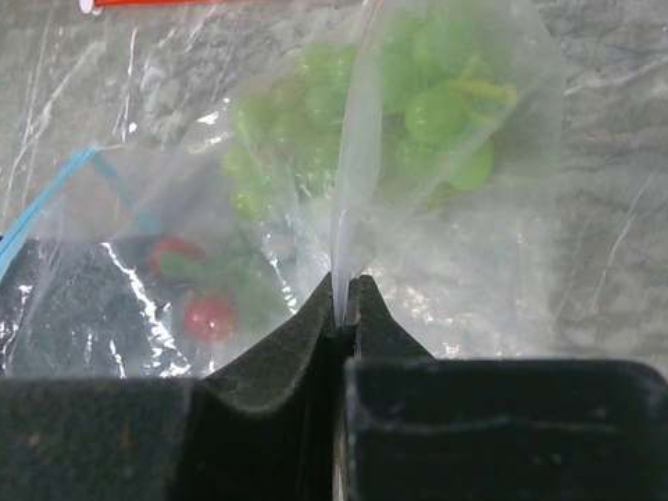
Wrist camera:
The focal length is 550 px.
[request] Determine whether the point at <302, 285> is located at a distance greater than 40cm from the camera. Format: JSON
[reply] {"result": false}
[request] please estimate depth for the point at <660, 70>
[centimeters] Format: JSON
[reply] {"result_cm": 16.2}
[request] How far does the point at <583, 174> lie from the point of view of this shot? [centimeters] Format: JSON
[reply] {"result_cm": 17.9}
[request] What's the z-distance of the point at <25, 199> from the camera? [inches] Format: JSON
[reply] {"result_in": 17.7}
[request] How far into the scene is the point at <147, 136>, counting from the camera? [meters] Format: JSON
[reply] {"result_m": 0.340}
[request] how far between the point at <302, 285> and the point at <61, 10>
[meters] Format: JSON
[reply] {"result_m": 0.309}
